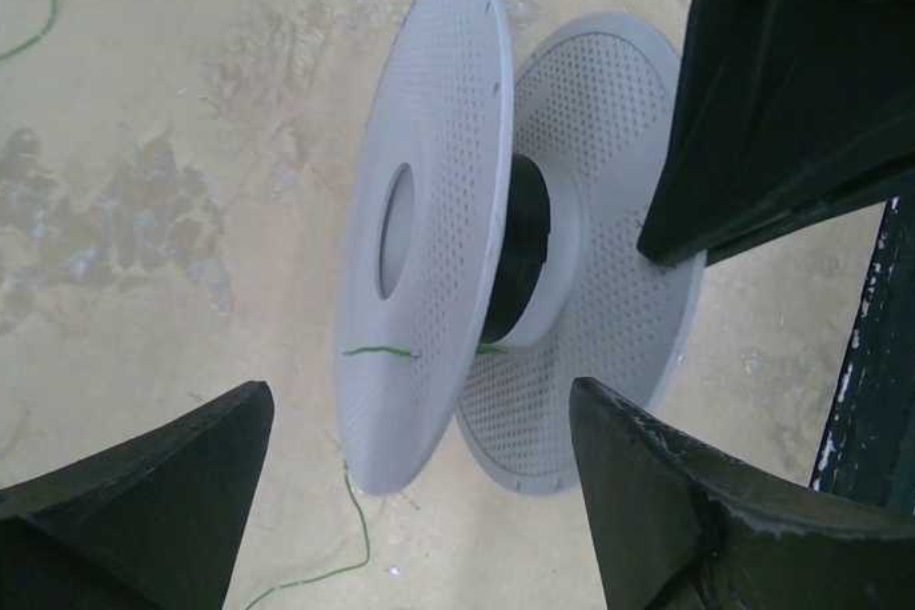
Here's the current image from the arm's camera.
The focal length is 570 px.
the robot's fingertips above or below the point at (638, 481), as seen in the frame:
above
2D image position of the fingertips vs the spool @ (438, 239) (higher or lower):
lower
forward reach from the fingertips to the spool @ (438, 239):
46 millimeters
